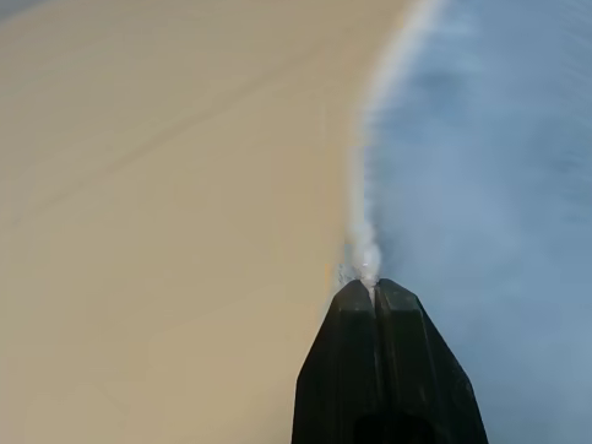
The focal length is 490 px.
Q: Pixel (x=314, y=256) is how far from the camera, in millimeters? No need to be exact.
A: 257 millimeters
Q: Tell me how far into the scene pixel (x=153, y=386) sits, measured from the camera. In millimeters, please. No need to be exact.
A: 232 millimeters
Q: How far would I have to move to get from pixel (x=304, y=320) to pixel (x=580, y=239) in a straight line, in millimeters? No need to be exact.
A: 129 millimeters
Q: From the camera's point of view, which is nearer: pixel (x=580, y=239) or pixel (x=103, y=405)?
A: pixel (x=580, y=239)
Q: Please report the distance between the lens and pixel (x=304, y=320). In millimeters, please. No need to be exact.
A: 230 millimeters
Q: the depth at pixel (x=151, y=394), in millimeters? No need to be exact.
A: 229 millimeters
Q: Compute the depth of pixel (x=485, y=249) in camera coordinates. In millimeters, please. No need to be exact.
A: 207 millimeters
